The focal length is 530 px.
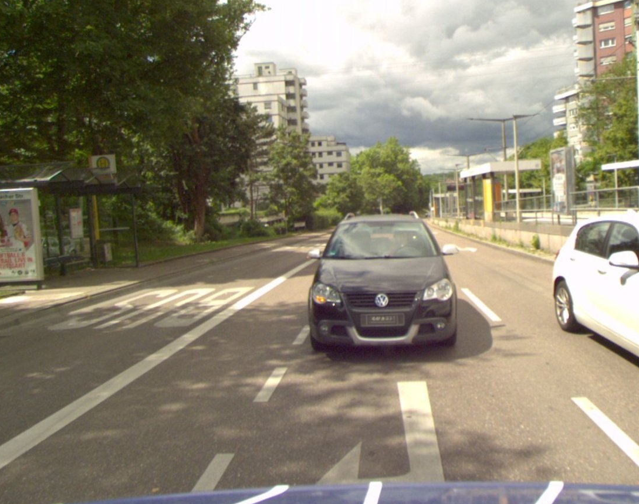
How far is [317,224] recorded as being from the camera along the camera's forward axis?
52.0m

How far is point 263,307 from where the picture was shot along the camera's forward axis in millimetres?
9920

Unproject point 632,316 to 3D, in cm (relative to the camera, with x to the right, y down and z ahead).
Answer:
(270, 55, 433)

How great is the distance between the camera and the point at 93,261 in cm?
1699

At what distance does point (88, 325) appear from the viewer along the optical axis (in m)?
9.29

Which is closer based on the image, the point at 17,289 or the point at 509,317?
the point at 509,317

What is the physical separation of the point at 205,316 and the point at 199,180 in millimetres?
22166

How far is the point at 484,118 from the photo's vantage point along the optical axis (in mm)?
45593

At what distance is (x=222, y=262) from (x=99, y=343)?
10.6 meters

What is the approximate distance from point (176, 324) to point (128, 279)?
6.13 m

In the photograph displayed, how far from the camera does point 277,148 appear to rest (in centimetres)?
4967

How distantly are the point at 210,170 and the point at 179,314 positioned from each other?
24.2 m

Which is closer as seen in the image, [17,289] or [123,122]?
[17,289]

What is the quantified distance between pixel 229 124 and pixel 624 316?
3014cm

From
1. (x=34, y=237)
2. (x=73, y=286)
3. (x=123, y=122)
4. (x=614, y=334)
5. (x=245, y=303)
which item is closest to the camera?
(x=614, y=334)

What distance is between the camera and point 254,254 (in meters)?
22.7

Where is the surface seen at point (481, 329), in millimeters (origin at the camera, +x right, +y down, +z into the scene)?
(2255, 1053, 7166)

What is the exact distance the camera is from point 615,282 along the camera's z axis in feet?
14.5

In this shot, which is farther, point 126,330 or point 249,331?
point 126,330

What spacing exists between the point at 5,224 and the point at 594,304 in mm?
11780

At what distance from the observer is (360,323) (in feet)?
17.5

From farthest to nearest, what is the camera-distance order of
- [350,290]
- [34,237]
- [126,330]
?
[34,237], [126,330], [350,290]

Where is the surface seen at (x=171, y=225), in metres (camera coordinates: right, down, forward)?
(-8.29, -1.58, 32.08)
